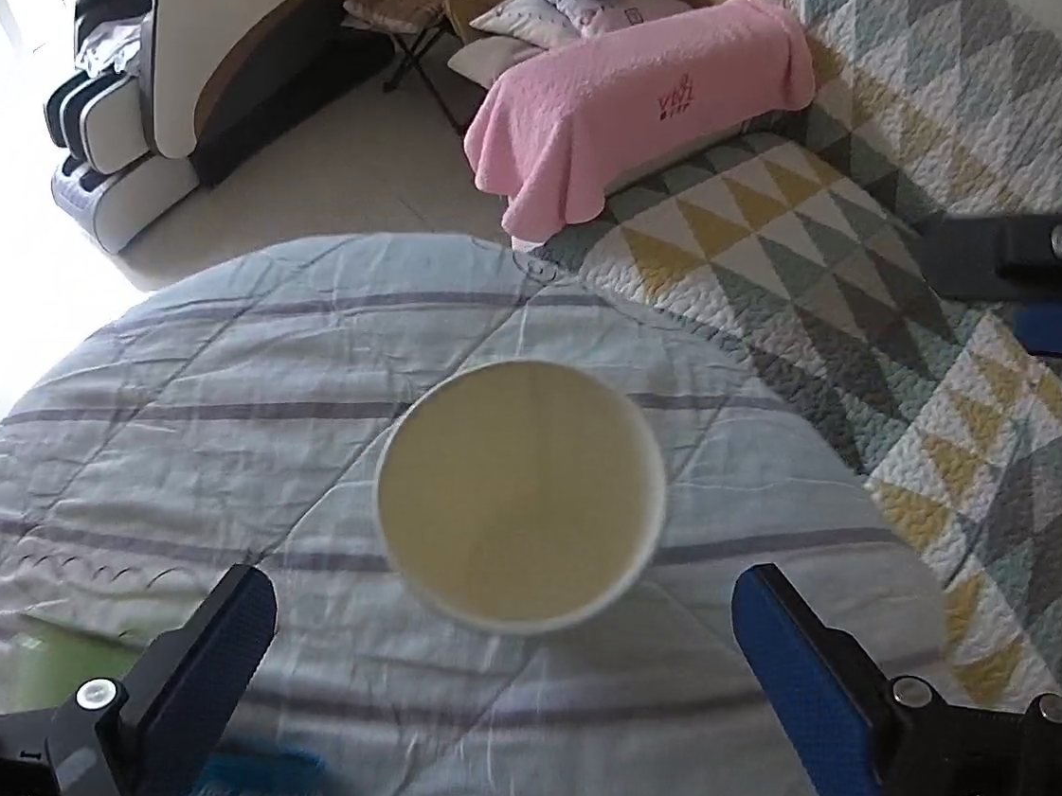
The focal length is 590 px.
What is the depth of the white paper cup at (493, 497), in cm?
15.1
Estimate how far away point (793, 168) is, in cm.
84.5
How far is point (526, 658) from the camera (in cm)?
20.1
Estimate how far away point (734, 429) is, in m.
0.242
